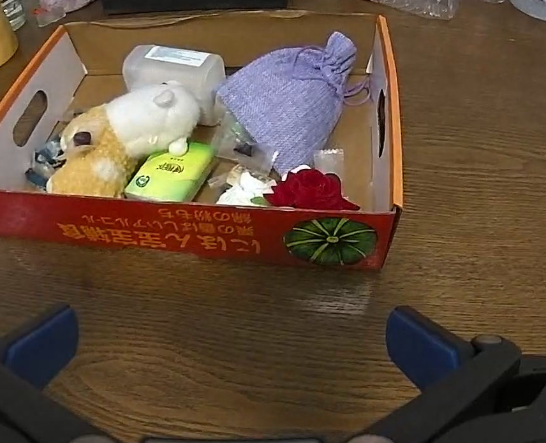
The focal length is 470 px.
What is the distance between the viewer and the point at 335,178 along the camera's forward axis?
320 mm

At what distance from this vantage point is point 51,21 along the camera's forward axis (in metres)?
0.59

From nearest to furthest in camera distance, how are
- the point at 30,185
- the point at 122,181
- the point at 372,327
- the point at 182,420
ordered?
the point at 182,420 → the point at 372,327 → the point at 122,181 → the point at 30,185

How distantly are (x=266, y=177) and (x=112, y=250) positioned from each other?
131mm

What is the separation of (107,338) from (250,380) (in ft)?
0.34

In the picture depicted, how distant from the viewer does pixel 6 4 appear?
557mm

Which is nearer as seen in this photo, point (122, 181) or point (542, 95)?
point (122, 181)

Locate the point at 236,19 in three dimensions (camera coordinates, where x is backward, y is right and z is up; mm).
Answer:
(-416, -32, 189)

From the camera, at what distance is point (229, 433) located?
0.27 m

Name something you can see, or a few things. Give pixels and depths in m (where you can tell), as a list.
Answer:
- green tissue pack (172, 174): 0.349 m
- red fabric flower (312, 190): 0.316 m
- plush hamster (131, 132): 0.346 m
- orange cardboard box (169, 231): 0.314 m
- clear plastic case (172, 65)
- purple cloth pouch (290, 101): 0.366 m

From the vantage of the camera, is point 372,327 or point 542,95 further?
point 542,95

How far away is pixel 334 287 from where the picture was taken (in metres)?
0.32

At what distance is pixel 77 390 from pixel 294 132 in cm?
24.9

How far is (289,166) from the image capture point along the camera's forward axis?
0.37 m

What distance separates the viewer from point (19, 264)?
34.9 centimetres

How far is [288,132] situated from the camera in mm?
365

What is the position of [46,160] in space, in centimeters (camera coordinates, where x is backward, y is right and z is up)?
(-38.7, -20.1, 5.3)

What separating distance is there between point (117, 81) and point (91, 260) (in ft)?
0.74
